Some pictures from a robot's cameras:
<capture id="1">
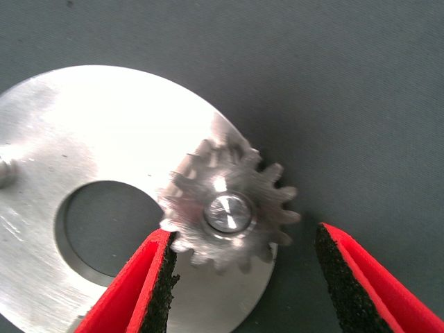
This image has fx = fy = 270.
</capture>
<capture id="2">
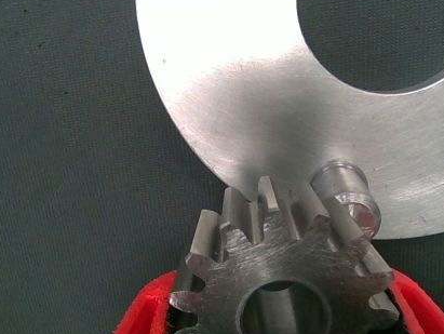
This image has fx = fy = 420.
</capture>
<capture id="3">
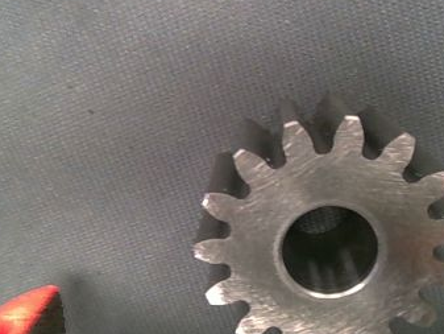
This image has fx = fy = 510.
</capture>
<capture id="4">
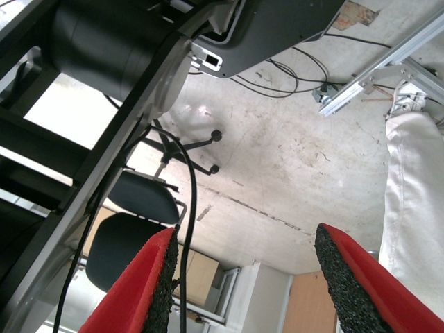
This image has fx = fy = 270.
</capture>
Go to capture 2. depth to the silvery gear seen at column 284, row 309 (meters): 0.082
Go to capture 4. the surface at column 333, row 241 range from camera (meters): 0.082
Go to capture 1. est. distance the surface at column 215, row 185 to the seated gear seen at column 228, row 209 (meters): 0.009
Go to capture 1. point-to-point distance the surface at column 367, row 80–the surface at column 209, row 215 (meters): 0.080
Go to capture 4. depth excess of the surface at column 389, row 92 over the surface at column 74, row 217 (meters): 0.815
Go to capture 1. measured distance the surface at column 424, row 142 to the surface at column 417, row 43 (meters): 0.038
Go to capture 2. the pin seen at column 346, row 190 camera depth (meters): 0.109
